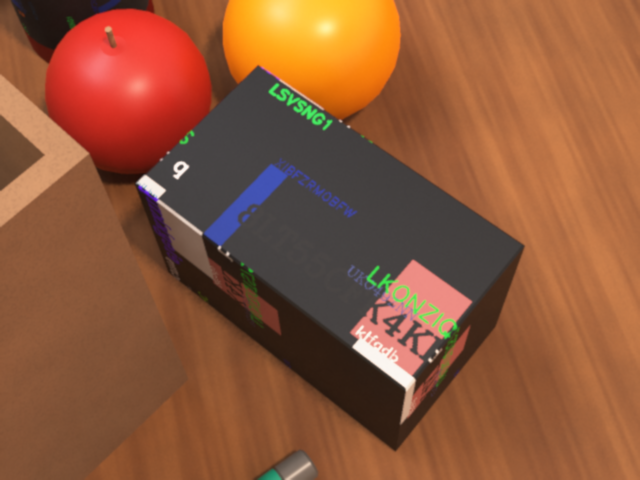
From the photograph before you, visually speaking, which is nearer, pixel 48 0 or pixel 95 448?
pixel 95 448

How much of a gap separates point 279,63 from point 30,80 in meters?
0.135

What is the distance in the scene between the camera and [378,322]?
322 mm

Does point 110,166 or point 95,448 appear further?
point 110,166

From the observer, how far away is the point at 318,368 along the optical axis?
0.363 meters

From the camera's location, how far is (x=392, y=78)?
1.492 ft

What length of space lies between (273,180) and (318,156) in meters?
0.018

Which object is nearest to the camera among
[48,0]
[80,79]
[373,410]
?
[373,410]

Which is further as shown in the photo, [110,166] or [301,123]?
[110,166]

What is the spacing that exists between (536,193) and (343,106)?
0.092 meters

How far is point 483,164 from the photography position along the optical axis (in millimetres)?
434

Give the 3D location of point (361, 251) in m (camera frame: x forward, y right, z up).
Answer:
(0.333, 0.014, -0.004)

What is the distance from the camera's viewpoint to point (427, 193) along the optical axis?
34.2 cm

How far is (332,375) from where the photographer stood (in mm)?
357

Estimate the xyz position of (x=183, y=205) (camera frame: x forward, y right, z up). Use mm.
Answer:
(342, -47, 12)

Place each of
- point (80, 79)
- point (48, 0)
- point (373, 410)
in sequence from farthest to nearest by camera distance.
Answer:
1. point (48, 0)
2. point (80, 79)
3. point (373, 410)

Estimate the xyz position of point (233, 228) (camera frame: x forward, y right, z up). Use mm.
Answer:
(338, -29, 4)

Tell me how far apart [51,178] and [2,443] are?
10.7 centimetres

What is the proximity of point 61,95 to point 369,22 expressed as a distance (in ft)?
0.408

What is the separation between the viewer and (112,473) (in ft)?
1.238

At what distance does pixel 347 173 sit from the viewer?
0.346m

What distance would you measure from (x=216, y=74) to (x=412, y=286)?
17.8 cm

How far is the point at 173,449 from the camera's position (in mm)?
381
